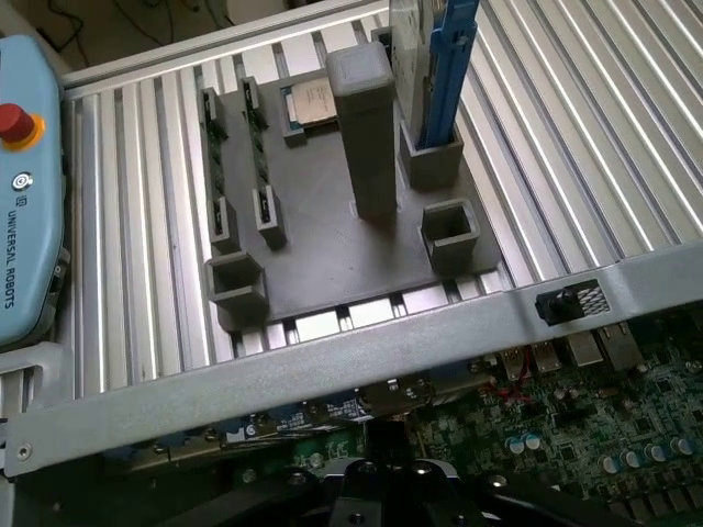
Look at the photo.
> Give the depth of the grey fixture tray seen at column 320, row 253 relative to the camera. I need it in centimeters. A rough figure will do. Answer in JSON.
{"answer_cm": 33}
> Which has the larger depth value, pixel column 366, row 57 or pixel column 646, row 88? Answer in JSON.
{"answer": "pixel column 646, row 88"}
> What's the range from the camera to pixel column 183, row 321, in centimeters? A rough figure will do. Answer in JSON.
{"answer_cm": 32}
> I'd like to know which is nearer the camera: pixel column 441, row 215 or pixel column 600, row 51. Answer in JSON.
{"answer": "pixel column 441, row 215"}
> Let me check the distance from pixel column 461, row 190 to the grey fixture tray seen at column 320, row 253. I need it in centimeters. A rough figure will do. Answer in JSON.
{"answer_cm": 12}
